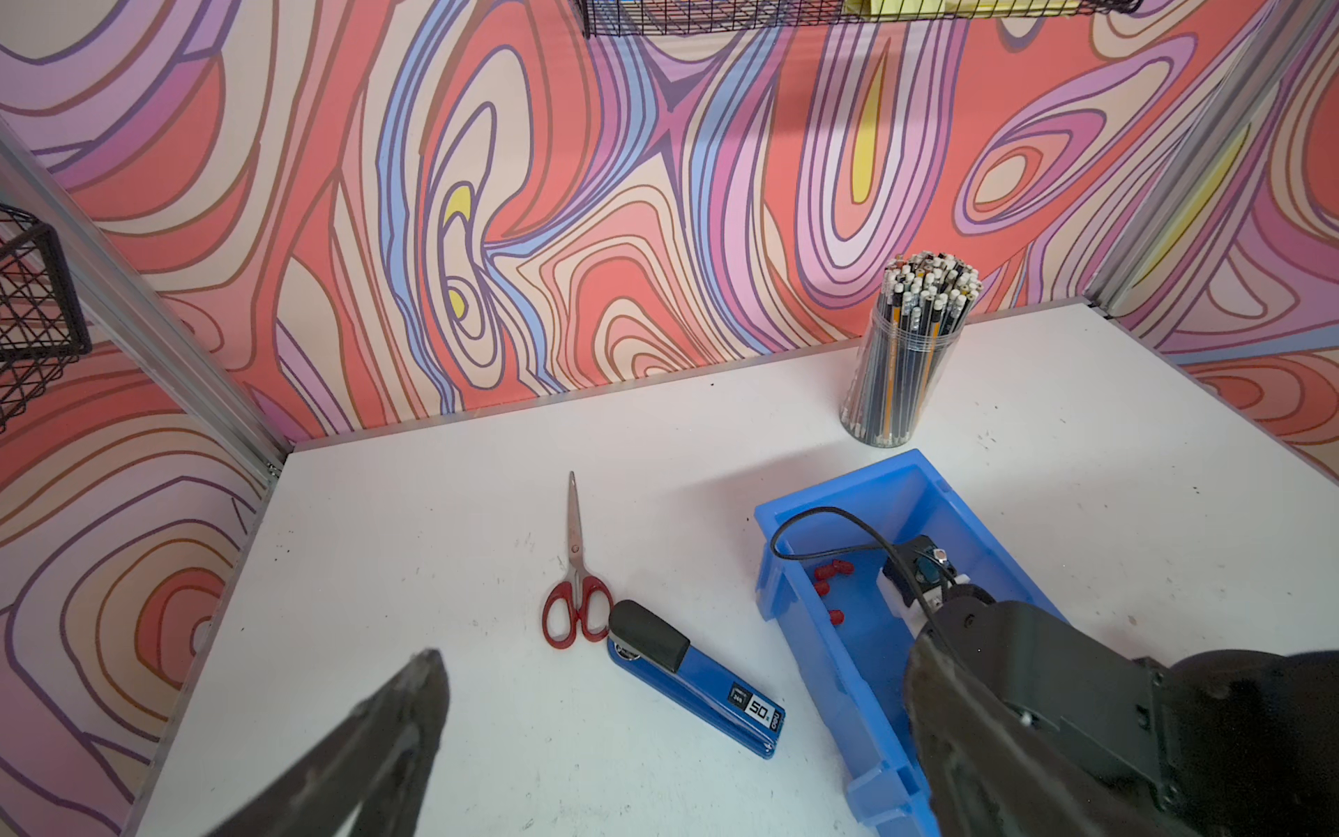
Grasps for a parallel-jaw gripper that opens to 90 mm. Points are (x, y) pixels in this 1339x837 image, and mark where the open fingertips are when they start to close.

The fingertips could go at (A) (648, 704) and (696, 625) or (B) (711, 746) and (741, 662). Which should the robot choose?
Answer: A

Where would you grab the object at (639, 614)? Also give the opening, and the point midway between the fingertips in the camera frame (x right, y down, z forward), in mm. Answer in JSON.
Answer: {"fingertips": [[672, 712], [704, 635]], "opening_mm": 57, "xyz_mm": [13, 188, 361]}

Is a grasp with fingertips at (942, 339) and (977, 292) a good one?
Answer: Yes

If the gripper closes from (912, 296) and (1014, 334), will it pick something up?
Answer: No

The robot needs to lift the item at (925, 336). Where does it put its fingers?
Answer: [[875, 287], [977, 315]]

